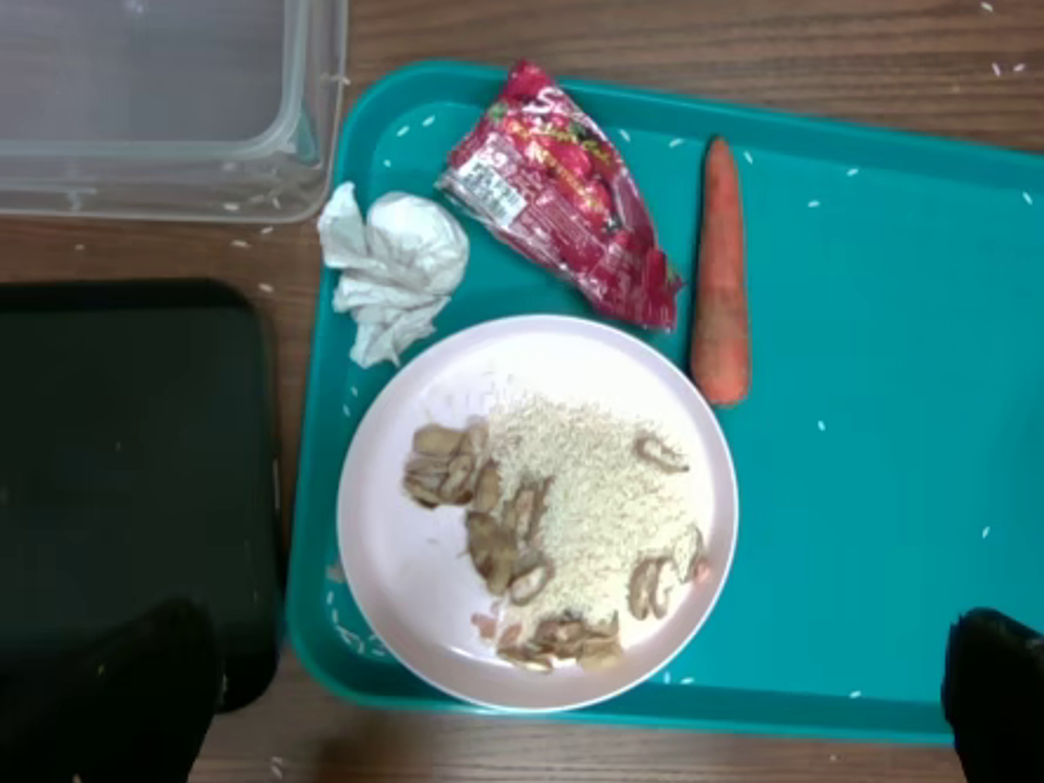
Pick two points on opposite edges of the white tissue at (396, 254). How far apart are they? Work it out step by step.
Real size ≈ 6.5 cm
Edges: (384, 195), (414, 340)
Apparent size = √((414 − 384)² + (340 − 195)²) = 148 px
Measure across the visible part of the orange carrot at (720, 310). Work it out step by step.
Real size ≈ 12.9 cm
Edges: (720, 139), (720, 405)
Apparent size = 405 − 139 = 266 px
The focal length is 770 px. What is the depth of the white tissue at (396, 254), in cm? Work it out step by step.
Distance = focal length × real size ÷ apparent size = 770 × 6.5 ÷ 148 = 33.8 cm
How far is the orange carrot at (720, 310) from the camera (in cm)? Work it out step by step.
Distance = focal length × real size ÷ apparent size = 770 × 12.9 ÷ 266 = 37.3 cm
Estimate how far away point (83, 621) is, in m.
0.350
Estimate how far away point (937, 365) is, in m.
0.394
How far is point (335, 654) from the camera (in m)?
0.361
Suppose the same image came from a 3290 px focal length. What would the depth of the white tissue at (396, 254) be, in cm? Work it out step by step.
Distance = focal length × real size ÷ apparent size = 3290 × 6.5 ÷ 148 = 144.5 cm
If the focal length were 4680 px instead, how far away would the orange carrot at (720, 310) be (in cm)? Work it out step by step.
Distance = focal length × real size ÷ apparent size = 4680 × 12.9 ÷ 266 = 227.0 cm
